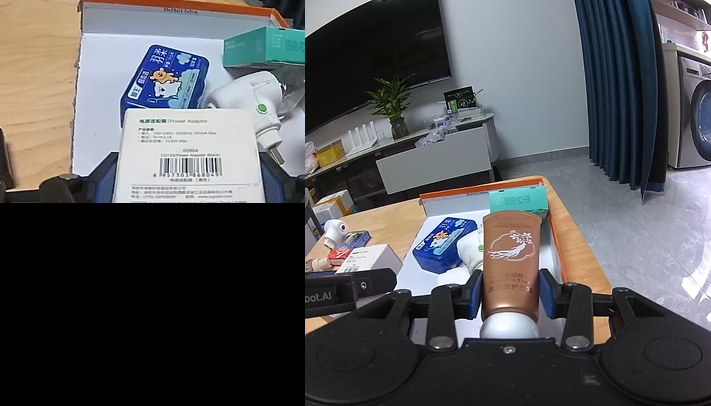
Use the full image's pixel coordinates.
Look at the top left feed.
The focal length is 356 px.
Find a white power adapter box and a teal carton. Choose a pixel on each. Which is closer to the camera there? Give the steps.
White power adapter box: at (190, 177), depth ≈ 13.1 cm
Teal carton: at (276, 48), depth ≈ 29.3 cm
Depths: 13.1 < 29.3
Closer to the camera: white power adapter box
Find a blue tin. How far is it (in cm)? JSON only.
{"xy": [164, 82], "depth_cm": 29.3}
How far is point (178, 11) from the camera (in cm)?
39.6
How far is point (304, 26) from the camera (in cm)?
136.8
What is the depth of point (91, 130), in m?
0.28
